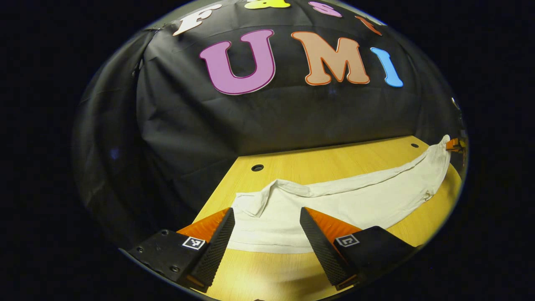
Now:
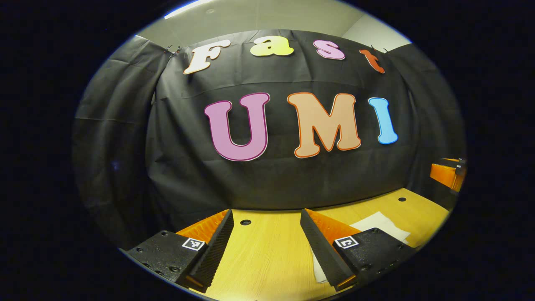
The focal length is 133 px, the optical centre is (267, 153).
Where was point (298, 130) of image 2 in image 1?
[307, 60]
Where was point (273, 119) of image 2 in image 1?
[279, 51]
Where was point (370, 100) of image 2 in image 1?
[372, 49]
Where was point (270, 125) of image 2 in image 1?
[276, 55]
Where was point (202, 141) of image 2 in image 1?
[199, 84]
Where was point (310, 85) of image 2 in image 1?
[312, 28]
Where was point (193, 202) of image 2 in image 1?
[196, 155]
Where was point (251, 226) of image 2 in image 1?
[264, 171]
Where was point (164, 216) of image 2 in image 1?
[166, 181]
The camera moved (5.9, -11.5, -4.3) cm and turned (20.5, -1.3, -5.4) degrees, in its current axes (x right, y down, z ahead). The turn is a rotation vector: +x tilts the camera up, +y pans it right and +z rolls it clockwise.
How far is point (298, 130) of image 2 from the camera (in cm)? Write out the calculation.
Match in image 1: (307, 60)
Lens distortion: too large to triangulate
Estimated depth ≈ 52.1 cm
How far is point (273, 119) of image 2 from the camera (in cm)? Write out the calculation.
Match in image 1: (279, 51)
Lens distortion: too large to triangulate
Estimated depth ≈ 52.5 cm
